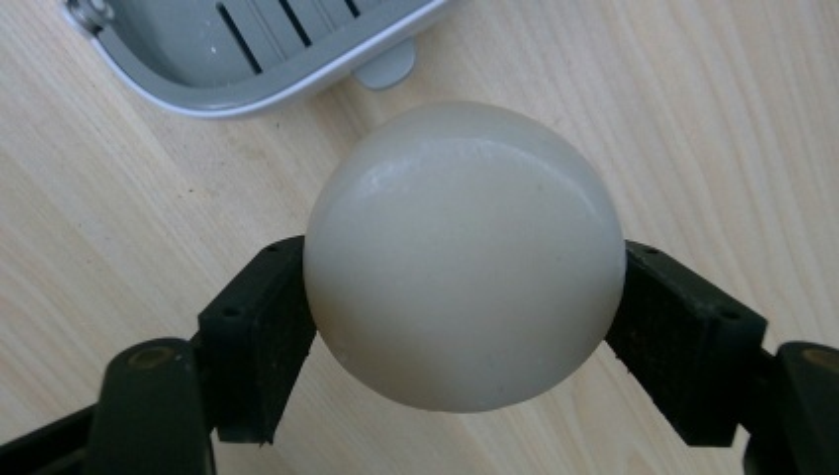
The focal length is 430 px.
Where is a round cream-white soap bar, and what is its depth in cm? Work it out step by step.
Position in the image: (464, 264)
Endpoints: (305, 257), (624, 257)
Apparent size = 624 - 305 = 319 px
Physical size ≈ 6.1 cm
Distance from the camera = focal length × physical size / apparent size = 430 × 6.1 / 319 = 8.2 cm
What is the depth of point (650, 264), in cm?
8.3
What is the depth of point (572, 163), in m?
0.075
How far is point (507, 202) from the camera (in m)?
0.074
